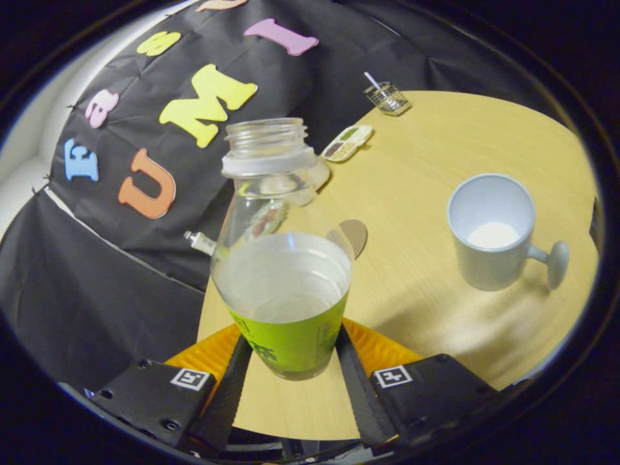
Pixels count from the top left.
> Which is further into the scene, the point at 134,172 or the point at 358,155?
The point at 134,172.
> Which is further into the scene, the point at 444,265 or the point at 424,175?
The point at 424,175.
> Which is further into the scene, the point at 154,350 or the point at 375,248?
The point at 154,350.
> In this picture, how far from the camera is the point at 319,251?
3.1 inches.
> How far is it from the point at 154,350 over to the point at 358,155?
45.3 inches.
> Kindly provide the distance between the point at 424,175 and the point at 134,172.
40.7 inches.
